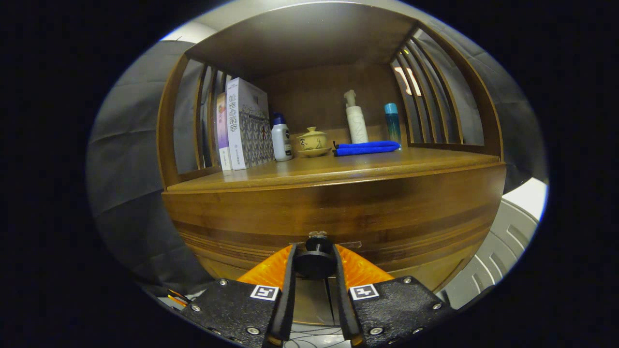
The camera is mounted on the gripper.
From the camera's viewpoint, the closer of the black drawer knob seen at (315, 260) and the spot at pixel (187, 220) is the black drawer knob seen at (315, 260).
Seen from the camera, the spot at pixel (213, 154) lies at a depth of 32.5 centimeters.
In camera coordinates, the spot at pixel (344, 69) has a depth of 42.8 centimeters.
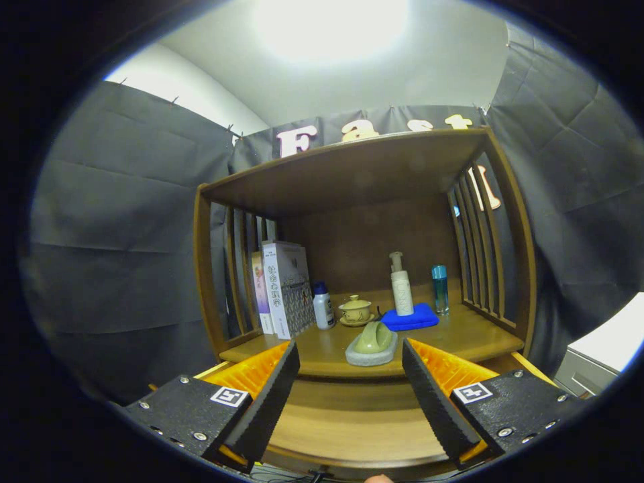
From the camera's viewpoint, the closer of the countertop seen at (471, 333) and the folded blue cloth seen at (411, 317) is the countertop.
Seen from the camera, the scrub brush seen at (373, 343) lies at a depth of 28.9 centimeters.
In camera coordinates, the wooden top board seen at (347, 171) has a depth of 40.9 centimeters.
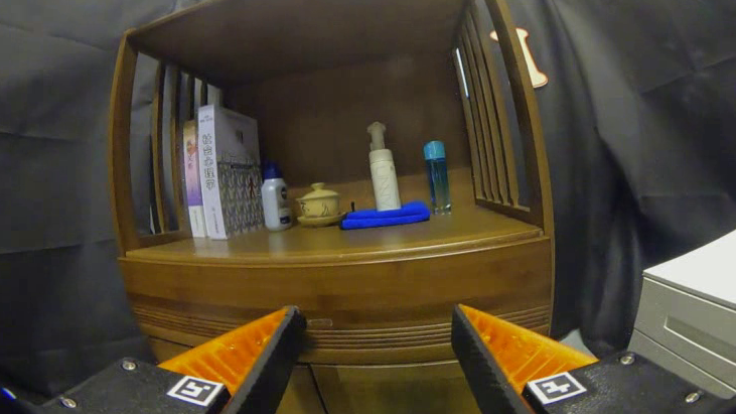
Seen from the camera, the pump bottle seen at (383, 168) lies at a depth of 62.0 centimeters.
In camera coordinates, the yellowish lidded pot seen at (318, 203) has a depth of 56.9 centimeters.
